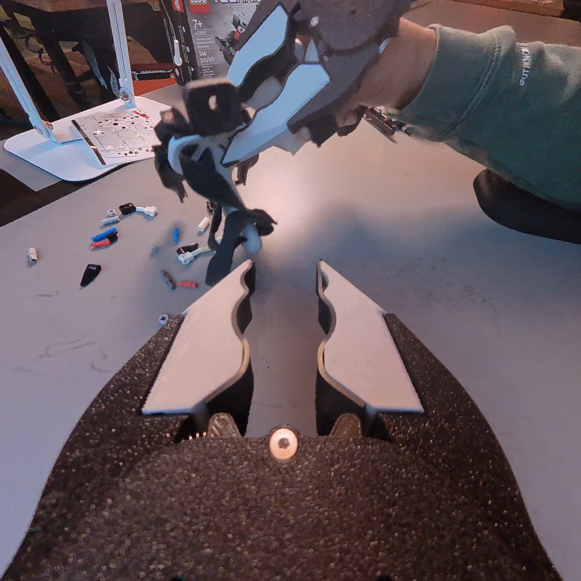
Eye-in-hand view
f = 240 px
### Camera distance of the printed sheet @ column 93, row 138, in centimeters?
approx. 32.7cm

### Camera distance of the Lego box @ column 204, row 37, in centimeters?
approx. 40.3cm

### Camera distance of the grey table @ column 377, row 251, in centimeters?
approx. 26.3cm

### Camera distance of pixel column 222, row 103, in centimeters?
approx. 16.0cm

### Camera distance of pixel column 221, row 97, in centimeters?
approx. 15.8cm

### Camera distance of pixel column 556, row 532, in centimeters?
approx. 14.3cm

